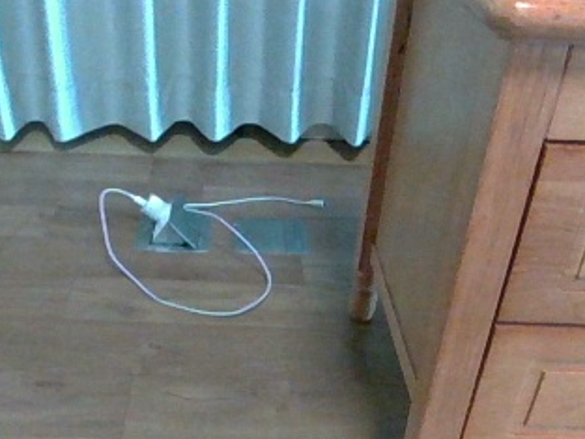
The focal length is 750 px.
In camera coordinates, the point at <342, 103> has a depth of 1.54 meters.
Comparing the point at <490, 389> and the point at <225, 200>, the smaller distance from the camera belongs to the point at <490, 389>.
The depth at the point at <167, 223> is 1.22 meters.
The estimated distance from the point at <490, 389> to the point at <342, 103> is 1.00 meters.
The estimated depth of the point at <66, 169> from the camera is 1.42 meters.
The photo places the point at <113, 195> at a depth of 1.34 meters.
The camera sees the point at <199, 355> at a depth of 0.96 meters.
